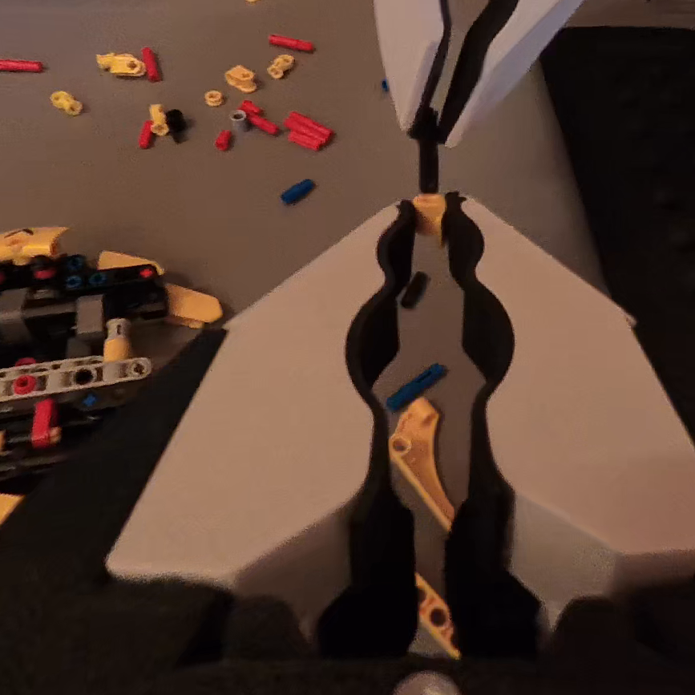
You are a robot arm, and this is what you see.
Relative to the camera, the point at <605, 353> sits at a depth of 0.087 meters.
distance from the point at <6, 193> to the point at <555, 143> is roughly 0.246 meters
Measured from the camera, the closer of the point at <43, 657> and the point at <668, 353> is the point at <43, 657>.
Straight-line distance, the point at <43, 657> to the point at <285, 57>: 0.314 meters.
